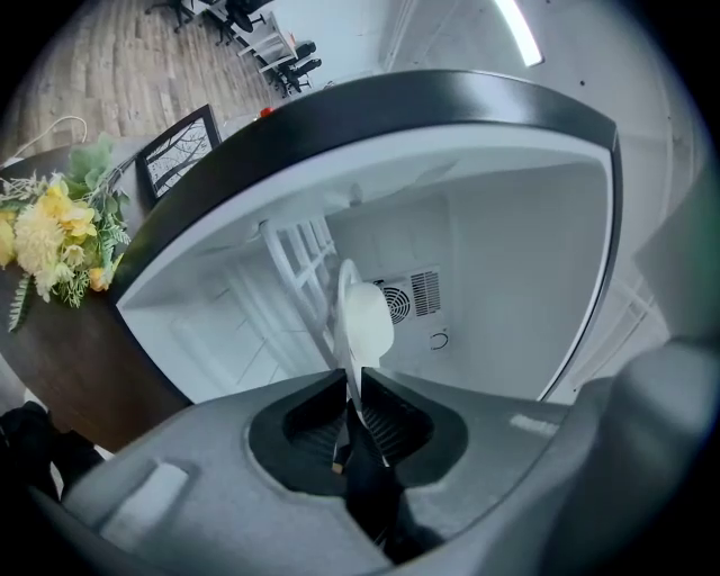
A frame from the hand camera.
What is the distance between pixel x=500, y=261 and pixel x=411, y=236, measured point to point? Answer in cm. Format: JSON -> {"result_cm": 13.6}
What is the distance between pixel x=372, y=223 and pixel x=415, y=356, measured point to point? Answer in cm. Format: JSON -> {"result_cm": 30.3}
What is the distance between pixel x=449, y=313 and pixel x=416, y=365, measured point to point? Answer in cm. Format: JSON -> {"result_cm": 14.6}
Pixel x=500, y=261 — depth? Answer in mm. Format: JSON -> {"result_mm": 159}
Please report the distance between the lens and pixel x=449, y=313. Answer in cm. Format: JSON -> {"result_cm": 31.5}
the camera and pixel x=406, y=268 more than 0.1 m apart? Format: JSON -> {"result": true}
